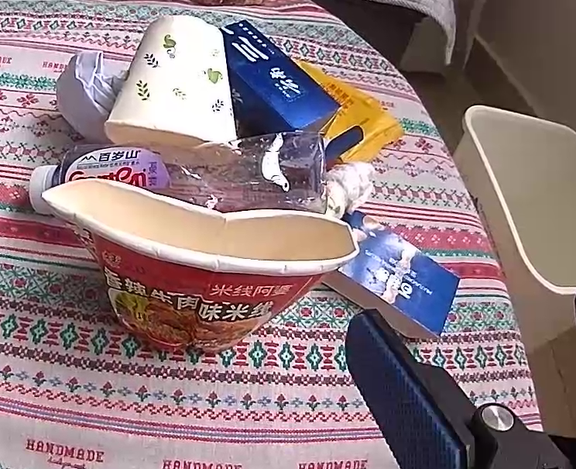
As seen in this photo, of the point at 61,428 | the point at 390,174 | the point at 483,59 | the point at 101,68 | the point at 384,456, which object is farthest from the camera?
the point at 483,59

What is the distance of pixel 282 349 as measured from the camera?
0.277 meters

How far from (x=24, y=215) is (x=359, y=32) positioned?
0.542 m

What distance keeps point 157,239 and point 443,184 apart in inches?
10.86

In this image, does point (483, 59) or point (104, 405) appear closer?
point (104, 405)

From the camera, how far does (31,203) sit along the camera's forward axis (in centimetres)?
28.3

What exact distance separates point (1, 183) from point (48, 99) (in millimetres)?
93

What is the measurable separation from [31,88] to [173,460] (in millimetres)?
310

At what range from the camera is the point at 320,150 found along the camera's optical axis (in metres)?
0.291

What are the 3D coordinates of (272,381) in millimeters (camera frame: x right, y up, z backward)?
(-5, -83, -264)

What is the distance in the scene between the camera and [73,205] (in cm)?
19.9

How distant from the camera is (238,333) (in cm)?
24.4

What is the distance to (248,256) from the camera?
211 mm

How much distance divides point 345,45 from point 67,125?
0.979 ft

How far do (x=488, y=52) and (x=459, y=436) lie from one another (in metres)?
1.083

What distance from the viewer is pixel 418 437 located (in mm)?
88

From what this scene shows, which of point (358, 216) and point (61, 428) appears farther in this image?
point (358, 216)

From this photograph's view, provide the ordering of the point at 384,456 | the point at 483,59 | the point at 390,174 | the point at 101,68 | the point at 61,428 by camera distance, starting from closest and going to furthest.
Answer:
the point at 61,428 → the point at 384,456 → the point at 101,68 → the point at 390,174 → the point at 483,59

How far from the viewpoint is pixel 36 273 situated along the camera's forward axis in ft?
0.853

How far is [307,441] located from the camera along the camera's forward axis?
0.816ft

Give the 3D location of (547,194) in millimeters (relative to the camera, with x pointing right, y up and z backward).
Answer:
(358, 42, -576)

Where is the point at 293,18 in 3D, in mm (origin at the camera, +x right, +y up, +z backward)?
(15, 226, -476)

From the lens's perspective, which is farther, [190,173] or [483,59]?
[483,59]
